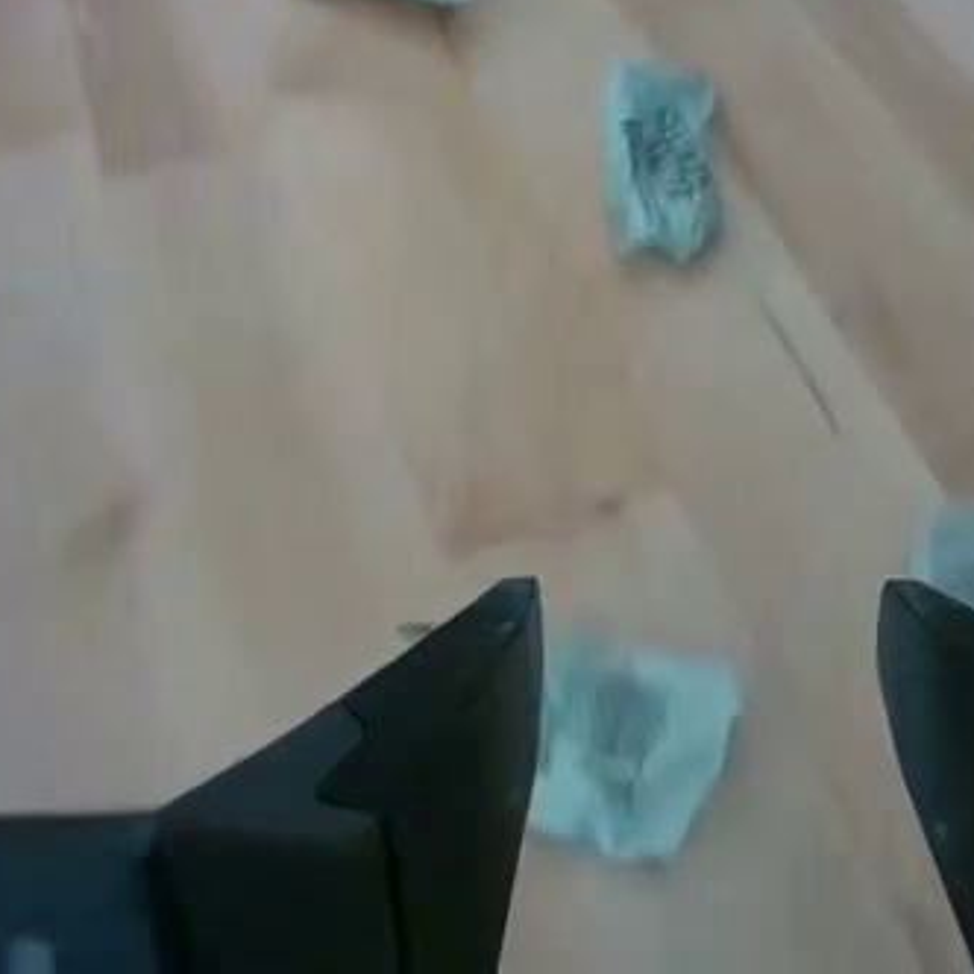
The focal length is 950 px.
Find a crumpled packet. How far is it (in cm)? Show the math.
Pixel: (626, 746)
Edge pixels: (608, 859), (648, 651)
Span in pixels = sqrt((648 - 608)**2 + (859 - 651)**2) = 212 px
Real span ~ 3.2 cm
Distance from the camera = focal length * real span / span in pixels = 950 * 3.2 / 212 = 14.3 cm
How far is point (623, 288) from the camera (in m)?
0.20
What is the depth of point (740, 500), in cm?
17.3
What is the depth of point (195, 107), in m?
0.23
